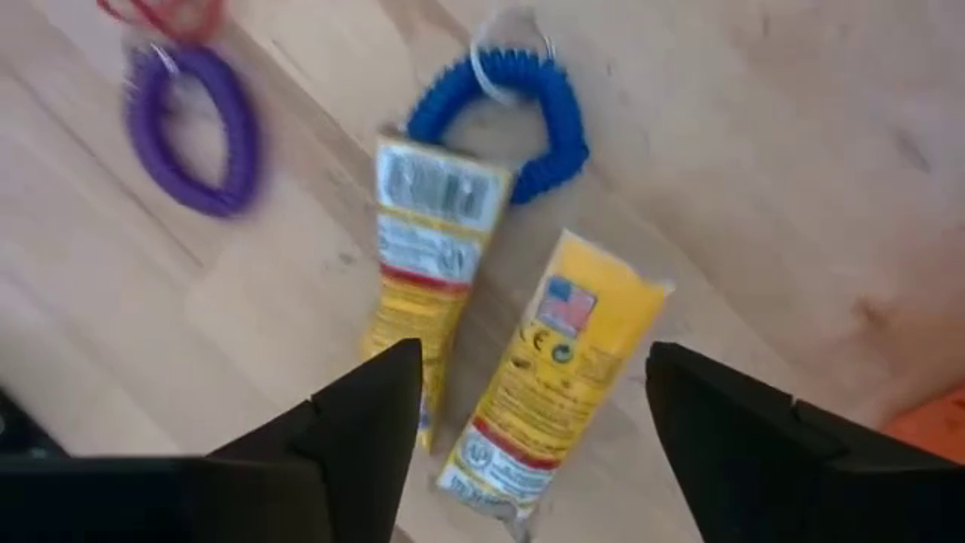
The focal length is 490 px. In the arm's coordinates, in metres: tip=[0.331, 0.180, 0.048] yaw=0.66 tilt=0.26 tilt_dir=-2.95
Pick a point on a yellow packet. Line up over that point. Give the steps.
Yellow packet: at (594, 303)
Spot straight below the gripper: (546, 320)
Gap right in the picture ≈ 0.013 m
Gap up in the picture ≈ 0.005 m
Picture right, in the arm's axes = (cos(yaw), sin(yaw)) = (cos(0.66), sin(0.66)) = (0.790, 0.613)
Picture up, in the arm's axes = (-sin(yaw), cos(yaw)) = (-0.613, 0.790)
Move = gap right × picture right + gap up × picture up = 0.013 × (0.790, 0.613) + 0.005 × (-0.613, 0.790) = (0.007, 0.012) m
New position = tip + move = (0.331, 0.180) + (0.007, 0.012) = (0.338, 0.192) m
Length of the move = √(0.007² + 0.012²) = 0.014 m
Lined up before moving (within 0.02 m)? 0.014 < 0.02, so yes
